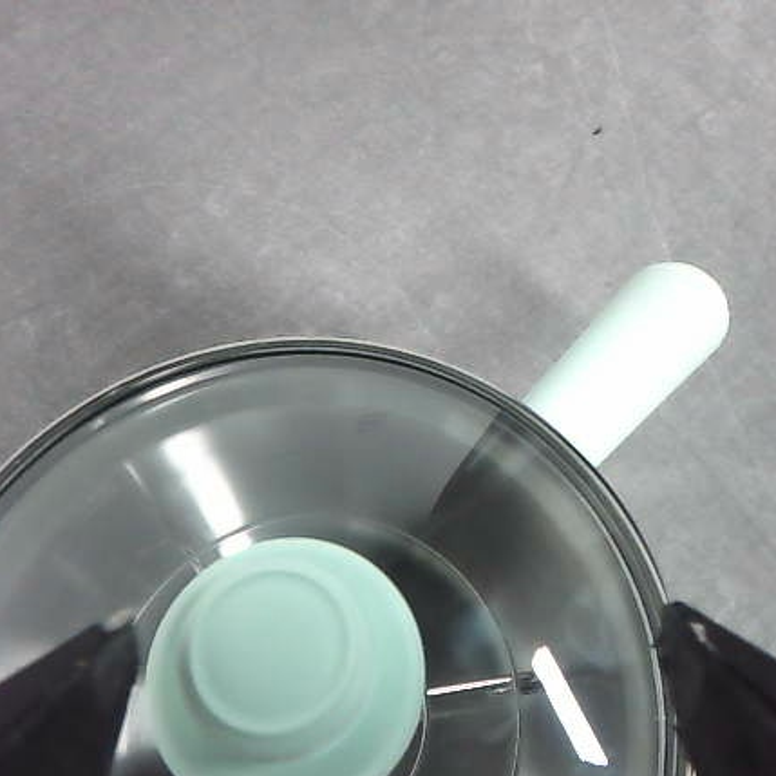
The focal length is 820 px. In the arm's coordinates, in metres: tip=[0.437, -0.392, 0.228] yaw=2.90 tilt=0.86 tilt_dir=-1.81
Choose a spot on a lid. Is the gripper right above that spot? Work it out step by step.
Lid: pixel (369, 451)
Where the gripper would land: (408, 663)
Error right in the picture ≈ -0.009 m
Error up in the picture ≈ 0.057 m
Picture right, in the arm's axes = (cos(yaw), sin(yaw)) = (cos(2.90), sin(2.90)) = (-0.971, 0.239)
Picture up, in the arm's axes = (-sin(yaw), cos(yaw)) = (-0.239, -0.971)
Move = error right × picture right + error up × picture up = -0.009 × (-0.971, 0.239) + 0.057 × (-0.239, -0.971) = (-0.005, -0.057) m
New position = tip + move = (0.437, -0.392) + (-0.005, -0.057) = (0.432, -0.449) m
Length of the move = √((-0.005)² + (-0.057)²) = 0.057 m
Lined up (within 0.02 m)? 0.057 ≥ 0.02, so no
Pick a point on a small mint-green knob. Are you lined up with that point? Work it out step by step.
Small mint-green knob: pixel (284, 670)
Where the gripper would land: (408, 663)
Error right in the picture ≈ -0.019 m
Error up in the picture ≈ -0.004 m
Picture right, in the arm's axes = (cos(yaw), sin(yaw)) = (cos(2.90), sin(2.90)) = (-0.971, 0.239)
Picture up, in the arm's axes = (-sin(yaw), cos(yaw)) = (-0.239, -0.971)
Move = error right × picture right + error up × picture up = -0.019 × (-0.971, 0.239) + (-0.004) × (-0.239, -0.971) = (0.019, -0.001) m
New position = tip + move = (0.437, -0.392) + (0.019, -0.001) = (0.456, -0.393) m
Length of the move = √(0.019² + (-0.001)²) = 0.019 m
Lined up (within 0.02 m)? 0.019 < 0.02, so yes
